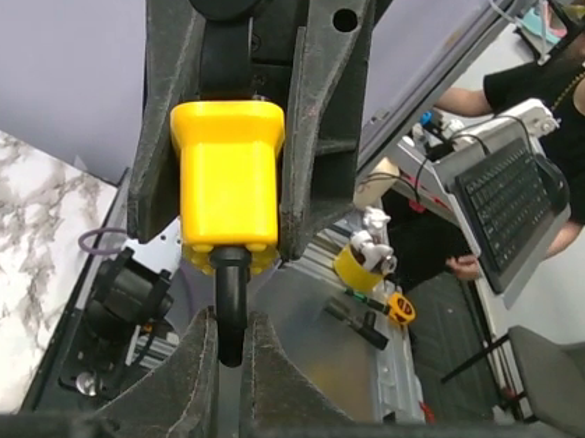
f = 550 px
Find the distance between pixel (383, 278) and the camera. Answer in millimeters. Digits only.

1089

Could you tell me how far apart pixel (489, 156) and pixel (383, 278) really are, in millimeters? Digits only.

407

Tell me if pixel (422, 384) is farther away than pixel (527, 257).

Yes

How far is pixel (527, 257) located from pixel (182, 315), in millimeters? Digits only.

471

Which sits further from the lens, pixel (182, 315) or pixel (541, 338)?

pixel (541, 338)

